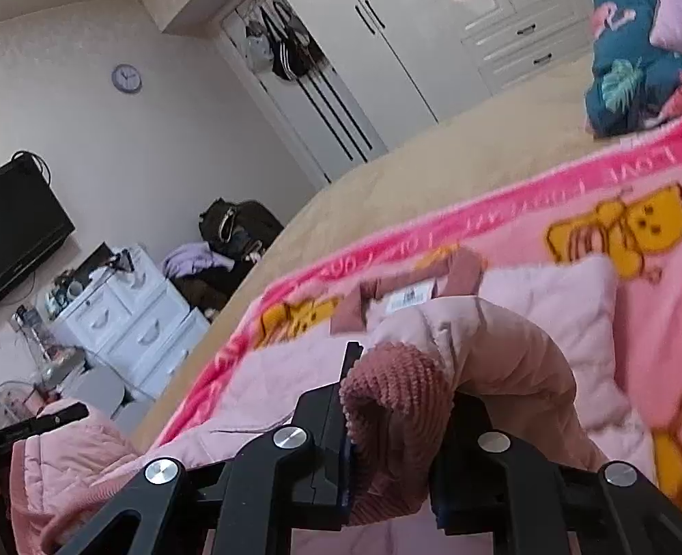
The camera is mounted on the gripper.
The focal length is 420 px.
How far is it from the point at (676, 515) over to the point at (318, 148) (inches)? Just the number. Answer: 145.1
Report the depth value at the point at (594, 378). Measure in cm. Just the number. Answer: 27.0
